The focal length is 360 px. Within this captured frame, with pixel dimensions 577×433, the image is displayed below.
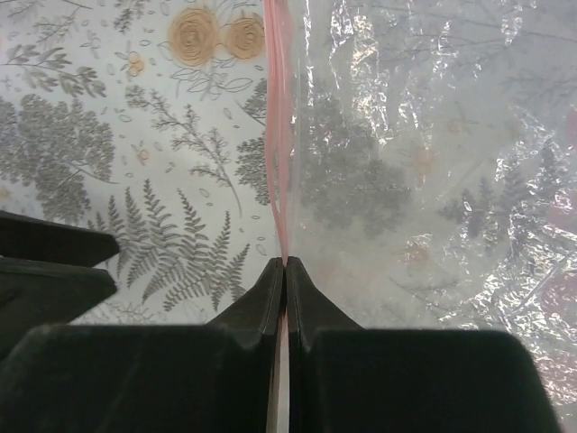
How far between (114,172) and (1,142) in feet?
0.411

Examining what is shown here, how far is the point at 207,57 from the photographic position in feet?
0.810

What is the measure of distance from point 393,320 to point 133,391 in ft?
0.740

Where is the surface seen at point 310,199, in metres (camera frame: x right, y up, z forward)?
(0.015, 0.014, 0.239)

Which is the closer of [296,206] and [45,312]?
[45,312]

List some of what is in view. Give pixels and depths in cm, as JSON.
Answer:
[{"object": "bag", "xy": [424, 162], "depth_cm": 21.6}, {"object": "zipper", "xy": [277, 135], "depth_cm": 23.9}]

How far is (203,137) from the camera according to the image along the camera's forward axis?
0.840 ft

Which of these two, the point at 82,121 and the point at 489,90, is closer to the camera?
the point at 489,90

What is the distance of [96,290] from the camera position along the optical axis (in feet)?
0.519

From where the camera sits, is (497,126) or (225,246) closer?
(497,126)

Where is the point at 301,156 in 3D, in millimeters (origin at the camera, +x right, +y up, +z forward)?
(9, 43, 237)

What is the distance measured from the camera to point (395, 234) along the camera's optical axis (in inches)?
8.91

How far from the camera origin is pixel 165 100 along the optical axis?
0.261 meters

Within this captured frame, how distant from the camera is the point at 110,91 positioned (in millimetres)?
273

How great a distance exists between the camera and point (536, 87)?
19.4 cm

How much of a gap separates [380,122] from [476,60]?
0.204 feet

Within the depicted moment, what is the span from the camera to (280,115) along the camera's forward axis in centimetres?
23.7

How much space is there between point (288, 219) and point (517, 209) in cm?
14.0
